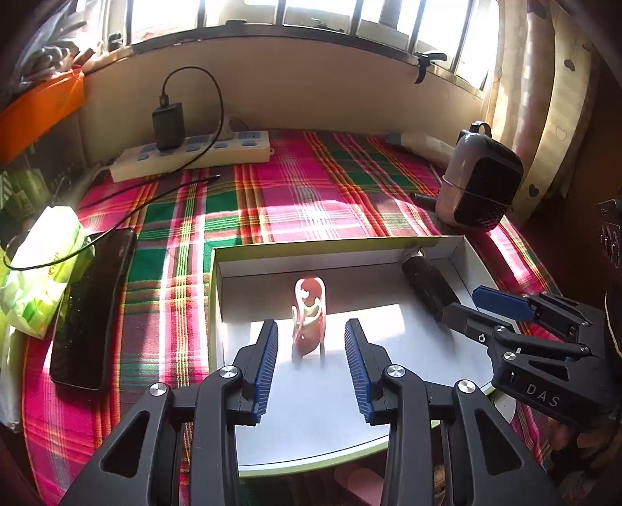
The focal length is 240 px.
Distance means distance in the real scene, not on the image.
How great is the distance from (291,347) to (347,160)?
311 mm

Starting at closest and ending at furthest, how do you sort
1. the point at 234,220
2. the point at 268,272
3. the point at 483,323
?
the point at 483,323 → the point at 268,272 → the point at 234,220

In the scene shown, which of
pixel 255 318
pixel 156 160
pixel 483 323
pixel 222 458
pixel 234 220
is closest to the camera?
pixel 222 458

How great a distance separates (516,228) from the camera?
34.2 centimetres

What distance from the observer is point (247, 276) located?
19.1cm

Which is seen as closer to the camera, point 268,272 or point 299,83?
point 268,272

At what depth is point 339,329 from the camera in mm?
173

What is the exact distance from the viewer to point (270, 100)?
1.203ft

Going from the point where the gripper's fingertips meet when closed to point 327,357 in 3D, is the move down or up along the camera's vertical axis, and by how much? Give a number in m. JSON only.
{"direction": "down", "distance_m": 0.030}

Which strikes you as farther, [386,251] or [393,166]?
[393,166]

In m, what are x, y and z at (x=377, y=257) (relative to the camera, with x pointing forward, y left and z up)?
(0.209, -0.060, 0.007)

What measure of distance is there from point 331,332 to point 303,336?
0.024 meters

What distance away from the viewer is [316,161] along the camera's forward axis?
1.129 ft

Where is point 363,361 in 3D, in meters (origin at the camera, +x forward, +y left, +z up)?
(0.085, -0.020, -0.037)

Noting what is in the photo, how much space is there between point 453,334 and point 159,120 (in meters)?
0.433

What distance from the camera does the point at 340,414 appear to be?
13.3cm

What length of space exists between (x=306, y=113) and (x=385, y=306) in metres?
0.401

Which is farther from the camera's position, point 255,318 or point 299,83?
point 299,83

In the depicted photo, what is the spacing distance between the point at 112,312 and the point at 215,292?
3.77 inches

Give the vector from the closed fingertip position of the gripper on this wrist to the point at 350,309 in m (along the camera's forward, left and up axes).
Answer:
(0.054, -0.032, 0.000)

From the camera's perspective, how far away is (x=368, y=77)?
0.361 metres

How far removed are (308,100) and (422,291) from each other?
0.405 m

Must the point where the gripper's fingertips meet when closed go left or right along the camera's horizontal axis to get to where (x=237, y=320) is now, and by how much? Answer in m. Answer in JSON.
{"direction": "left", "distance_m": 0.053}

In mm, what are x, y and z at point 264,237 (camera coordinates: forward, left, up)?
(223, 44, 26)

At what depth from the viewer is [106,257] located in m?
0.168

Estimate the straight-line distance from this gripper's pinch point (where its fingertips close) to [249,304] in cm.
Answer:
6.4

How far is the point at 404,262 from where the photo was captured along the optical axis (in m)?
0.201
